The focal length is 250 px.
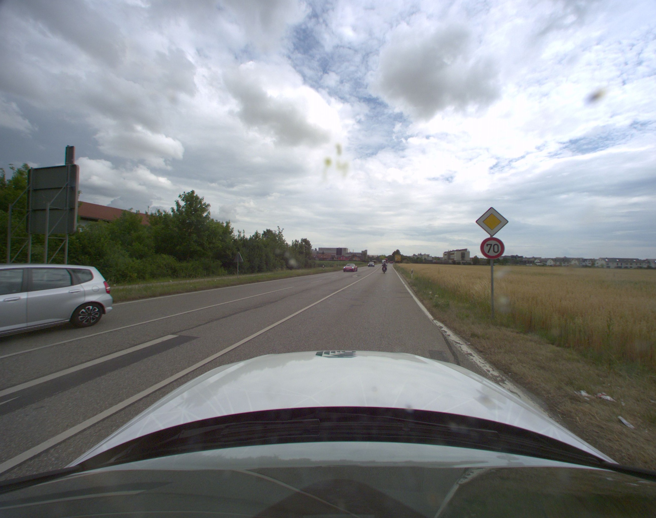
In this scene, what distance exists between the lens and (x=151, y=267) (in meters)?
18.6

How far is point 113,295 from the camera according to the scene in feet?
20.6

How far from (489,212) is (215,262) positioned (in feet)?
78.1

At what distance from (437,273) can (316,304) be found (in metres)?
14.2

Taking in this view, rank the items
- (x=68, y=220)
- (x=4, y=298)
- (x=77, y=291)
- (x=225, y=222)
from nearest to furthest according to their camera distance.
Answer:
(x=4, y=298) < (x=77, y=291) < (x=68, y=220) < (x=225, y=222)

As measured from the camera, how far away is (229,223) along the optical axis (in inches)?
1182

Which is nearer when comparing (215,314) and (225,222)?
(215,314)

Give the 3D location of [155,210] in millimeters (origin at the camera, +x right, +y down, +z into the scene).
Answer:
(-18186, -4798, 25252)

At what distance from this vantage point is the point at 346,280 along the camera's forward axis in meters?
20.6

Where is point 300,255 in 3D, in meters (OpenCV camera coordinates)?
(-6.35, -0.40, 48.28)

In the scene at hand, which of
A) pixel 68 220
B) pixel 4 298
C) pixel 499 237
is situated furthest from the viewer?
pixel 68 220

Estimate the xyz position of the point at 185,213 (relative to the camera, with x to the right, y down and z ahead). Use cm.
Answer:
(-1370, -408, 2284)

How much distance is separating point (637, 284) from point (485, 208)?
8.26m

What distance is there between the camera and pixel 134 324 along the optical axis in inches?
233

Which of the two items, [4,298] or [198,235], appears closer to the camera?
[4,298]

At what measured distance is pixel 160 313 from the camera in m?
7.15

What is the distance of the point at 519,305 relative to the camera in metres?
6.67

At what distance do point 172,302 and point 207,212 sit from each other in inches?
668

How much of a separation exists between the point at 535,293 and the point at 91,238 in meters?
22.5

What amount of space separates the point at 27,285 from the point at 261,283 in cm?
1179

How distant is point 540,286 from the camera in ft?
31.2

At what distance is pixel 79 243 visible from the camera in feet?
48.6
